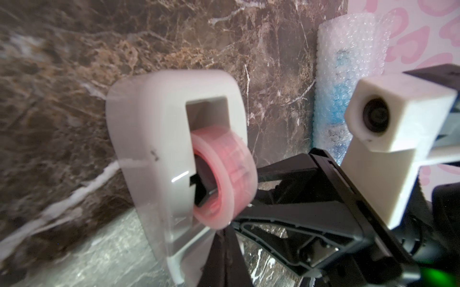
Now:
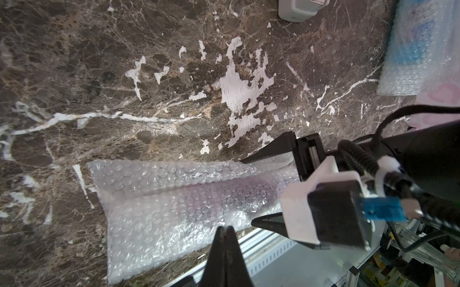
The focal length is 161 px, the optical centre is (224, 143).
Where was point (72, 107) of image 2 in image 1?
out of view
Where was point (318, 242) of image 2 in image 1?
moved
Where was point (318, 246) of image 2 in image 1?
moved
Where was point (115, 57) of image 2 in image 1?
out of view
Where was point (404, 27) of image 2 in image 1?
[324, 145]
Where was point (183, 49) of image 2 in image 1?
out of view
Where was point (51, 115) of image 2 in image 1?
out of view
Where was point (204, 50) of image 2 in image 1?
out of view
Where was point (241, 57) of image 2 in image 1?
out of view
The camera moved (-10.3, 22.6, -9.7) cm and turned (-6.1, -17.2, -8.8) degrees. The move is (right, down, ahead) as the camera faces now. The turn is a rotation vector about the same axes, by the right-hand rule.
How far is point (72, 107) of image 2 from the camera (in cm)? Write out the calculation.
Match in image 1: out of view, so can't triangulate
Depth by eye ~ 15.9 cm
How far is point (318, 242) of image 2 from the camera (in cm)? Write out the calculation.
Match in image 1: it moved, so can't triangulate
Depth by eye ~ 10.0 cm
